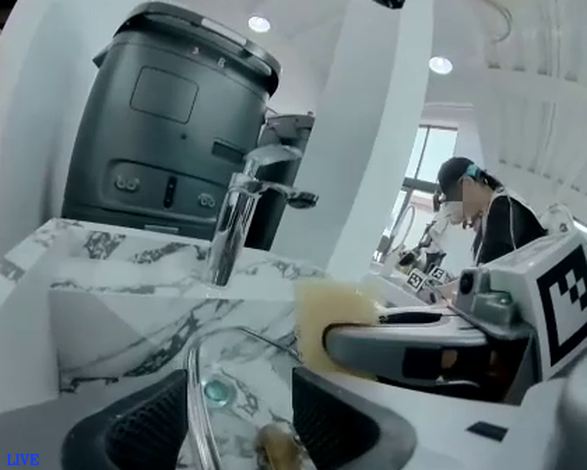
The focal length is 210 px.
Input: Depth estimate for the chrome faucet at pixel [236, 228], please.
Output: 10.1 in.
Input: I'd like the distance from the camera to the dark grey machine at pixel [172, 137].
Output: 18.9 in.
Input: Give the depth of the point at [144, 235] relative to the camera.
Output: 9.1 in.
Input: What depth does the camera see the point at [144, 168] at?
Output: 17.8 in.
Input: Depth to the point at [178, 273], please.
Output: 9.8 in.
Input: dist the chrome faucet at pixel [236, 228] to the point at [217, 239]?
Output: 1.2 in.
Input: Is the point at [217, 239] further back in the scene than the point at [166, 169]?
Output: No.
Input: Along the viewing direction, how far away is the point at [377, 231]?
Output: 25.2 in.
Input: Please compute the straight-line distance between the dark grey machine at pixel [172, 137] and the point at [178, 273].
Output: 16.5 in.
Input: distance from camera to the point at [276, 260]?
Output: 15.2 in.
